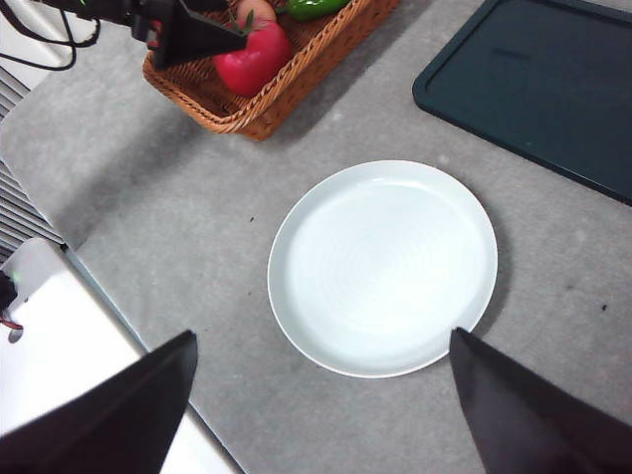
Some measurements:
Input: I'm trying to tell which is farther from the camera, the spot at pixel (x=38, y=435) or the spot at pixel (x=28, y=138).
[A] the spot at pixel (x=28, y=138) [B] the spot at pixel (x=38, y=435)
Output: A
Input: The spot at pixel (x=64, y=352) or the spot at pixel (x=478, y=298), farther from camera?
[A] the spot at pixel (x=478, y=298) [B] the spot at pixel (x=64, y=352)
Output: B
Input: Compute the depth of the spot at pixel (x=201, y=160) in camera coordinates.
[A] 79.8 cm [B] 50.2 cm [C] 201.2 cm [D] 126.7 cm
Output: B
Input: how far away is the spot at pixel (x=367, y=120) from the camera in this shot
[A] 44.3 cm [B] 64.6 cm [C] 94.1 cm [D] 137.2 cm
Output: A
